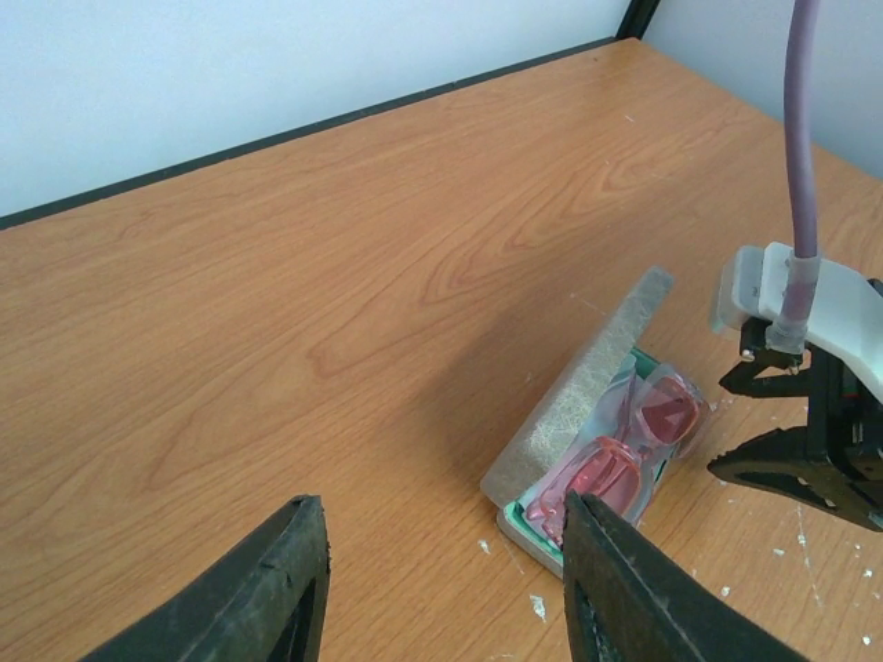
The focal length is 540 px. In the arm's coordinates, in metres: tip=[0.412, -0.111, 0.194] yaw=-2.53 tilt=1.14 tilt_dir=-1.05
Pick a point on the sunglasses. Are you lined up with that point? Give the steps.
Sunglasses: at (628, 453)
Going straight down, the gripper lands: below the image
Offset right in the image ≈ 0.131 m
Offset up in the image ≈ 0.103 m
Image right, in the arm's axes = (cos(yaw), sin(yaw)) = (cos(-2.53), sin(-2.53)) = (-0.819, -0.574)
Image up, in the arm's axes = (-sin(yaw), cos(yaw)) = (0.574, -0.819)
Move = offset right · image right + offset up · image up = 0.131 · (-0.819, -0.574) + 0.103 · (0.574, -0.819) = (-0.048, -0.160) m
New position = tip + move = (0.412, -0.111) + (-0.048, -0.160) = (0.364, -0.271) m
Distance to move = √((-0.048)² + (-0.160)²) = 0.167 m
Lined up (within 0.02 m)? 0.167 ≥ 0.02, so no
